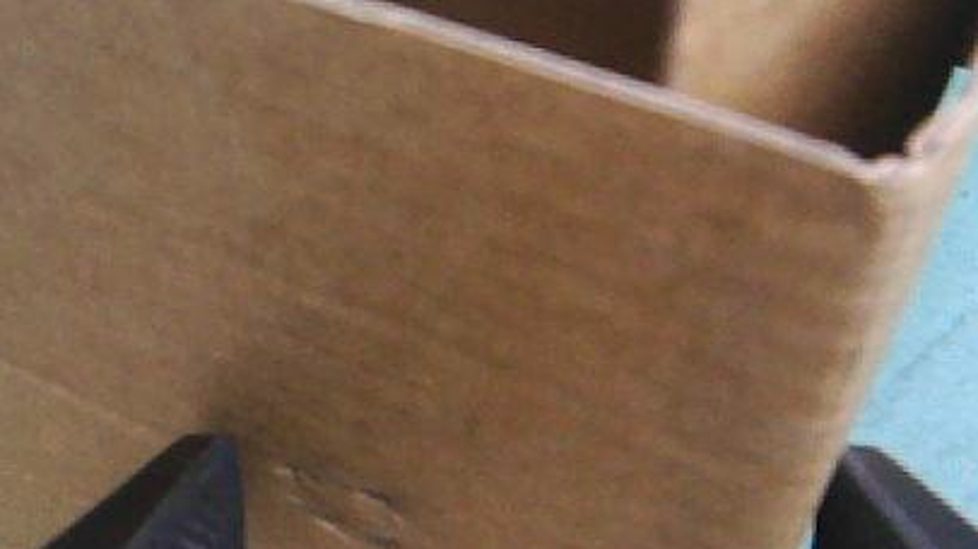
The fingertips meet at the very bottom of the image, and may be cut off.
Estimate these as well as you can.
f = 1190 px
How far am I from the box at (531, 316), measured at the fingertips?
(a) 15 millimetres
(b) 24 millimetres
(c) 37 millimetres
c
